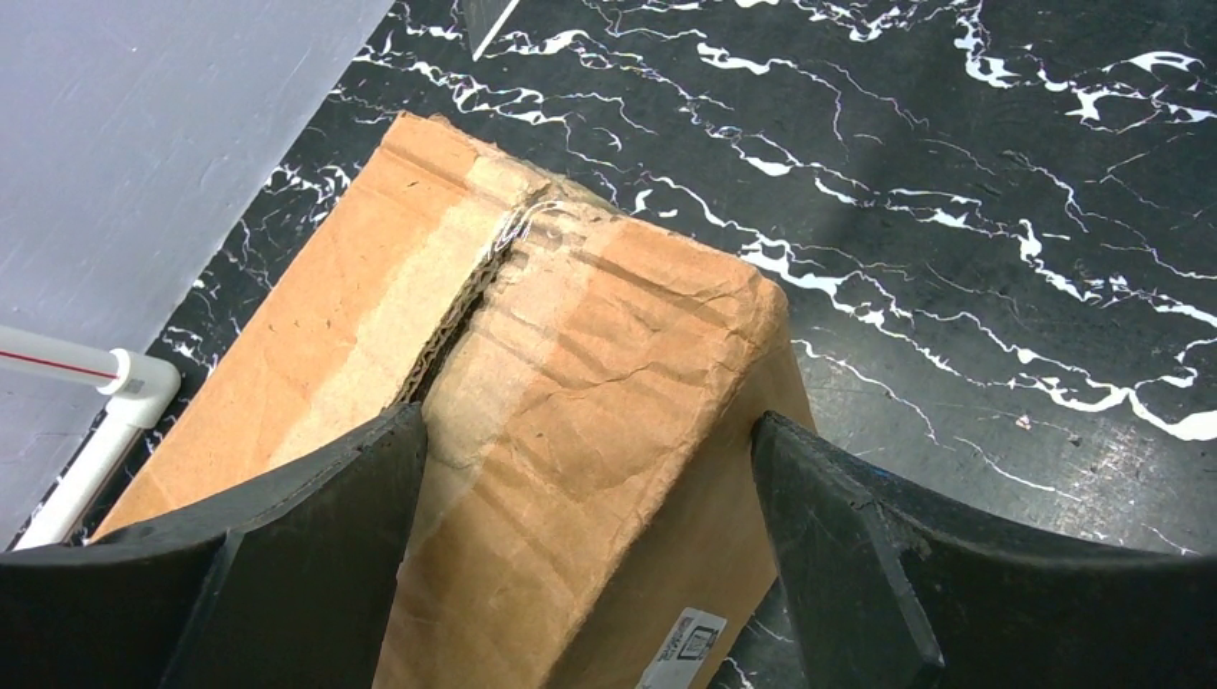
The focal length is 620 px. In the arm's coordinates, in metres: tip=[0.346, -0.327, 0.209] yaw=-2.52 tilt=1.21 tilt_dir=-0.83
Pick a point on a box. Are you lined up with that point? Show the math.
Box: at (580, 336)
Where the gripper would land if lowered straight down: (587, 424)
Offset right in the image ≈ 0.005 m
Offset up in the image ≈ 0.015 m
Image right, in the arm's axes = (cos(yaw), sin(yaw)) = (cos(-2.52), sin(-2.52)) = (-0.813, -0.582)
Image up, in the arm's axes = (-sin(yaw), cos(yaw)) = (0.582, -0.813)
Move = offset right · image right + offset up · image up = 0.005 · (-0.813, -0.582) + 0.015 · (0.582, -0.813) = (0.005, -0.015) m
New position = tip + move = (0.346, -0.327) + (0.005, -0.015) = (0.351, -0.342) m
Distance to move = √(0.005² + (-0.015)²) = 0.016 m
Lined up (within 0.02 m)? 0.016 < 0.02, so yes
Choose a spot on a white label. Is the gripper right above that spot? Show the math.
White label: at (691, 652)
Where the gripper would land if lowered straight down: (587, 424)
Offset right in the image ≈ 0.011 m
Offset up in the image ≈ -0.058 m
Image right, in the arm's axes = (cos(yaw), sin(yaw)) = (cos(-2.52), sin(-2.52)) = (-0.813, -0.582)
Image up, in the arm's axes = (-sin(yaw), cos(yaw)) = (0.582, -0.813)
Move = offset right · image right + offset up · image up = 0.011 · (-0.813, -0.582) + (-0.058) · (0.582, -0.813) = (-0.043, 0.041) m
New position = tip + move = (0.346, -0.327) + (-0.043, 0.041) = (0.303, -0.286) m
Distance to move = √((-0.043)² + 0.041²) = 0.059 m
Lined up (within 0.02 m)? 0.059 ≥ 0.02, so no
